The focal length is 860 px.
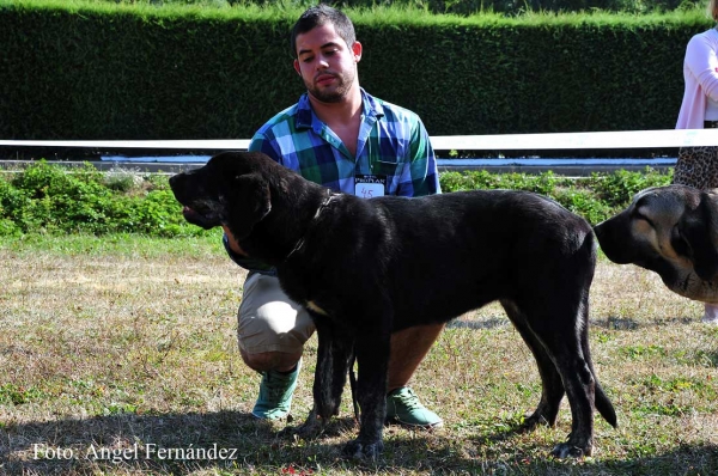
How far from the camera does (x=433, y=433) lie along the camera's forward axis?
15.0ft

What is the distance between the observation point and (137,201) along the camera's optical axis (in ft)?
37.8

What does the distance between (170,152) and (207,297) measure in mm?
9215

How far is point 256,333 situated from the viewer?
4.64 m

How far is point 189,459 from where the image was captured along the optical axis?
4.14 m

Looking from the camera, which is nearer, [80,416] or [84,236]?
[80,416]

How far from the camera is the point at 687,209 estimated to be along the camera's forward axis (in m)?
4.19

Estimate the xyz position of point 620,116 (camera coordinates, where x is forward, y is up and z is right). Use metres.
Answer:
(17.14, 2.41, 5.20)

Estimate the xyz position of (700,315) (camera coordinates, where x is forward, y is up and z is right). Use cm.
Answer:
(714, -64, 283)

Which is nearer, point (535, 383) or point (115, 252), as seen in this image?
point (535, 383)

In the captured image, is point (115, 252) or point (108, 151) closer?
point (115, 252)

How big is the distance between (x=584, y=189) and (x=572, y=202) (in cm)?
74

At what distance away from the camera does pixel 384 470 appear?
399 cm

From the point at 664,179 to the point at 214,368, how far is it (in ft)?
27.3

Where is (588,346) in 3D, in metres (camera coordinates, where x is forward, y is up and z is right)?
(4.22, -0.53, 1.12)

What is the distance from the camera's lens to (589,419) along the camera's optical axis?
411cm

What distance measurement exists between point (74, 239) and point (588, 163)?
30.0 feet

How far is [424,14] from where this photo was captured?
17562 millimetres

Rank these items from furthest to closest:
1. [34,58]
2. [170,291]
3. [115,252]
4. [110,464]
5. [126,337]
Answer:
1. [34,58]
2. [115,252]
3. [170,291]
4. [126,337]
5. [110,464]

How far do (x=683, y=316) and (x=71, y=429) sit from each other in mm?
4941

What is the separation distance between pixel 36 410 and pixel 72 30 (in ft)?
41.5

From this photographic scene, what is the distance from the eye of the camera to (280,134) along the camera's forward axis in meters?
4.81

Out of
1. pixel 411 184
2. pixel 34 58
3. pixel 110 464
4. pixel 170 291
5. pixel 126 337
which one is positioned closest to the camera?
pixel 110 464
